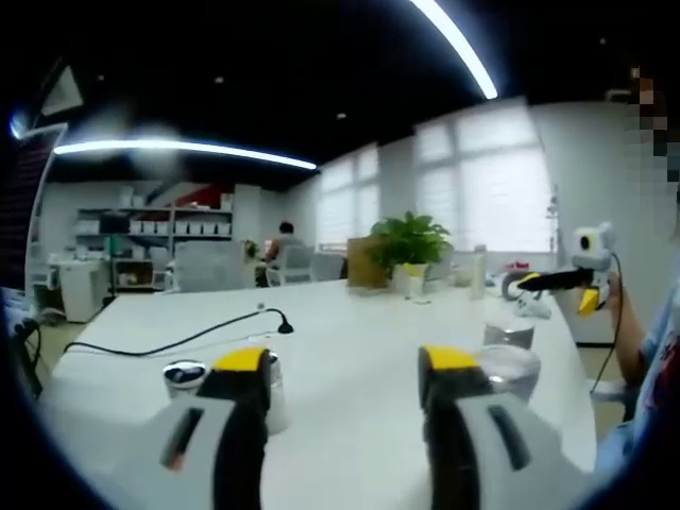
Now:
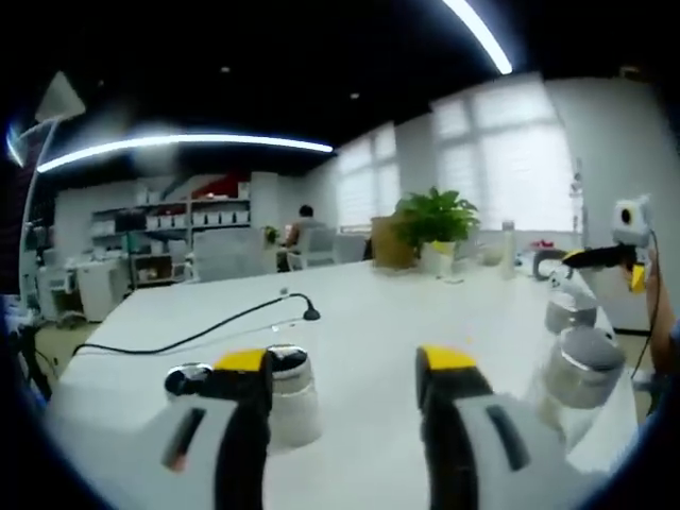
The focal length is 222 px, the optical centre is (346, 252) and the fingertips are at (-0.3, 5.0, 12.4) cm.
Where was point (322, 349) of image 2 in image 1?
[295, 358]
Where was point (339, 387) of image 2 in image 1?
[308, 390]
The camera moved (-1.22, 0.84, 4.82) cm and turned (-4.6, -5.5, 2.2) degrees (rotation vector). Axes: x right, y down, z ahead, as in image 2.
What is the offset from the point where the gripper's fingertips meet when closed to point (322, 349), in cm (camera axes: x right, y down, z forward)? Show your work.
Match in image 1: (295, 358)
Lens distortion: too large to triangulate
Estimated depth ≈ 33.1 cm
Right of the camera ≈ -3.8 cm
Down from the camera ≈ 15.5 cm
Offset = (right, down, depth) - fingertips = (-3.8, 15.5, 33.1) - (-0.3, 5.0, 12.4) = (-3.5, 10.5, 20.7) cm
Between the fingers? no
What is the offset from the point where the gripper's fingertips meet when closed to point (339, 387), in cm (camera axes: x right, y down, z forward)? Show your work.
Match in image 1: (308, 390)
Lens distortion: too large to triangulate
Estimated depth ≈ 23.3 cm
Right of the camera ≈ -0.8 cm
Down from the camera ≈ 16.4 cm
Offset = (right, down, depth) - fingertips = (-0.8, 16.4, 23.3) - (-0.3, 5.0, 12.4) = (-0.5, 11.4, 10.9) cm
Between the fingers? no
